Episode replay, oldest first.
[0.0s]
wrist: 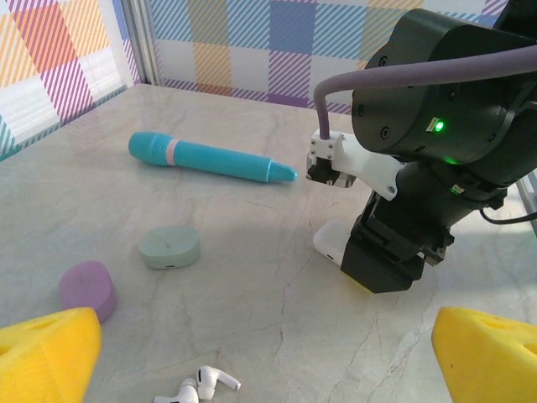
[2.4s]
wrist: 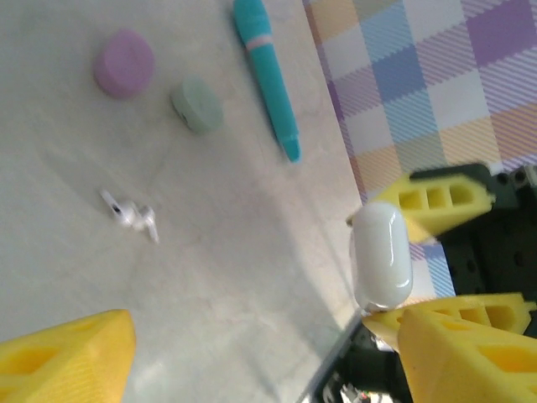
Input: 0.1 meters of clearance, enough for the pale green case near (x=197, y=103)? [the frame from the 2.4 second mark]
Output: yes
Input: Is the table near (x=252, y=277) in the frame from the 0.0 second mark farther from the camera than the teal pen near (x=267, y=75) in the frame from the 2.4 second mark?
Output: no
